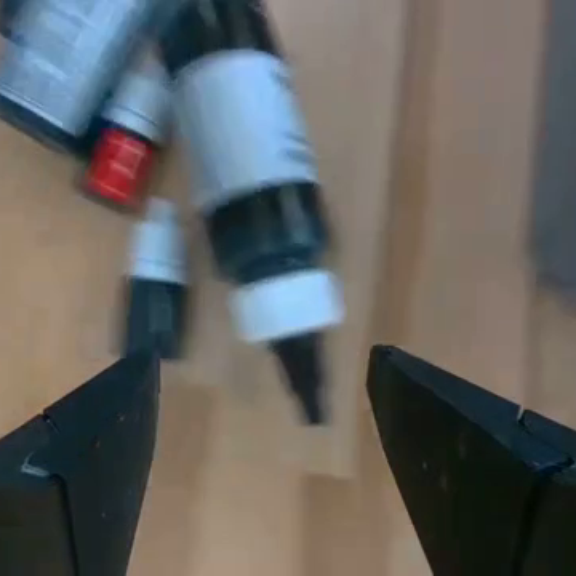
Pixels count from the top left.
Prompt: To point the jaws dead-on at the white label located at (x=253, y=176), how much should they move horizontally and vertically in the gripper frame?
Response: left 0.4 cm, then up 3.5 cm

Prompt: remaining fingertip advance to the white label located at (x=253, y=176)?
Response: 4.2 cm

